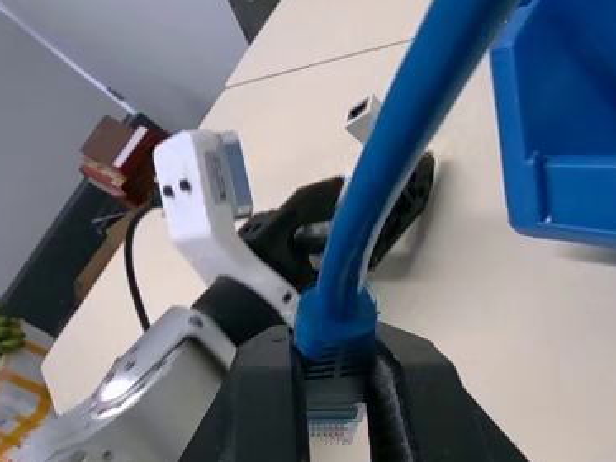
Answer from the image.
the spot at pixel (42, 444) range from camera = 0.236 m
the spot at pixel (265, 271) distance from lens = 0.280 m
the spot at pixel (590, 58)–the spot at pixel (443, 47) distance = 0.181 m
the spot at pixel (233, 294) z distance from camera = 0.272 m
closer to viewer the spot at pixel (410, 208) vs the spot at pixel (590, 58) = The spot at pixel (590, 58)
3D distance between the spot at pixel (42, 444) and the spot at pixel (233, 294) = 0.096 m
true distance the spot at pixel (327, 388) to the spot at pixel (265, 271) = 0.191 m
